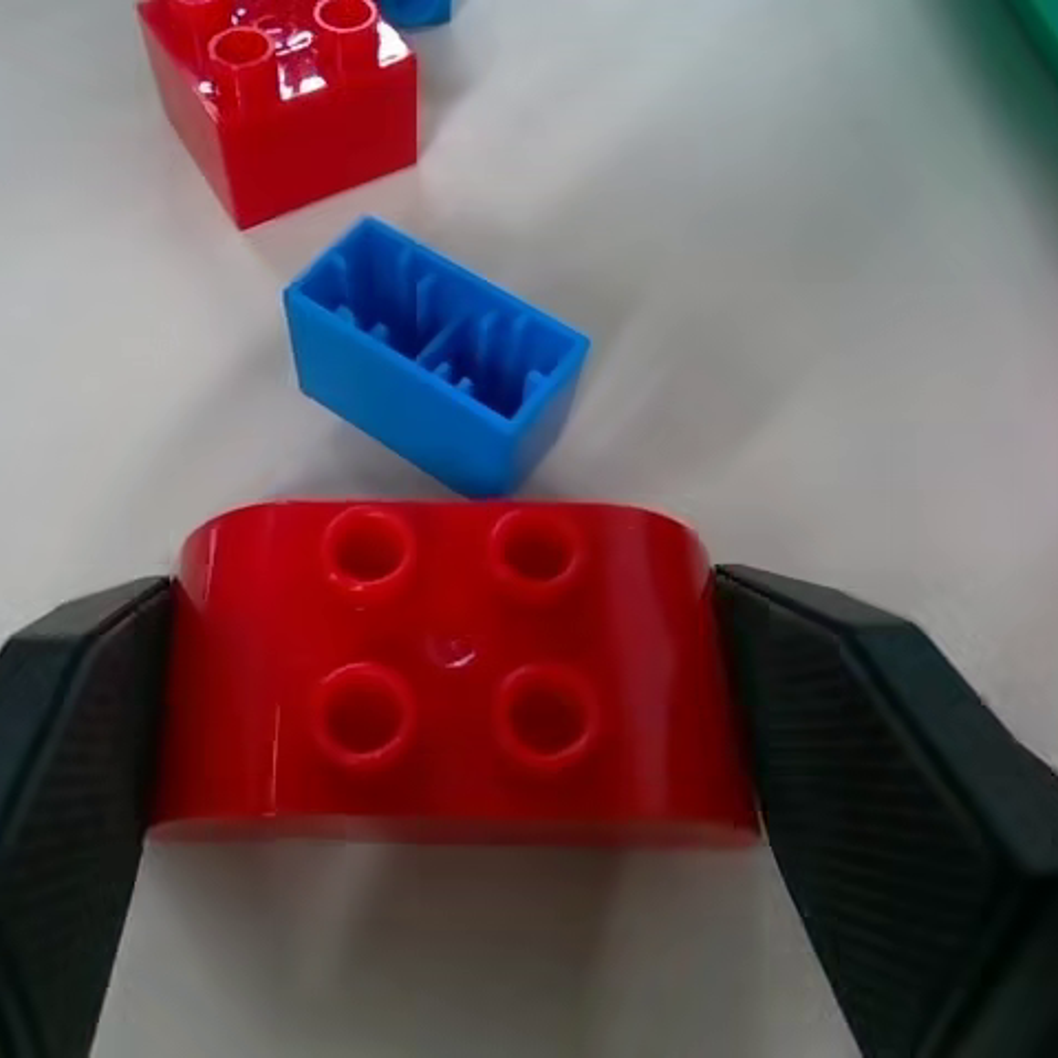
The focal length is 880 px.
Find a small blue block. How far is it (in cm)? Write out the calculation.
Pixel: (477, 408)
Edge pixels: (291, 285), (556, 434)
Apparent size = sqrt((556 - 291)^2 + (434 - 285)^2) = 304 px
True size: about 3.6 cm
Depth = focal length * true size / apparent size = 880 * 3.6 / 304 = 10.4 cm
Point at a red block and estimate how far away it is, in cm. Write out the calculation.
Pixel: (400, 671)
Edge pixels: (173, 673), (721, 673)
Apparent size = 721 - 173 = 548 px
True size: about 5.4 cm
Depth = focal length * true size / apparent size = 880 * 5.4 / 548 = 8.7 cm
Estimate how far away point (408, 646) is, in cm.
8.0
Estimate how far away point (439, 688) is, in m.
0.078
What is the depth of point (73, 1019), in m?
0.068
